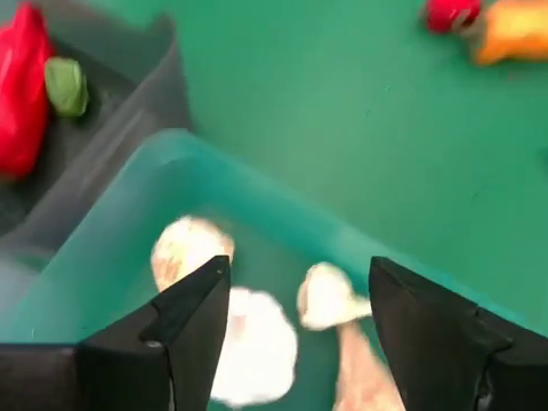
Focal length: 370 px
The axial distance from the jaws to the red pepper is 13.9 centimeters.
Measured in the wrist cam image, the red pepper's vertical distance from the end effector's aim line is 4.4 centimeters up.
In the photo, the red pepper is found to the left of the gripper.
The side-to-side move that centers the gripper on the teal bin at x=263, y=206 is 0.5 centimeters to the left.
In this image, the depth of the teal bin is roughly 21.9 centimeters.
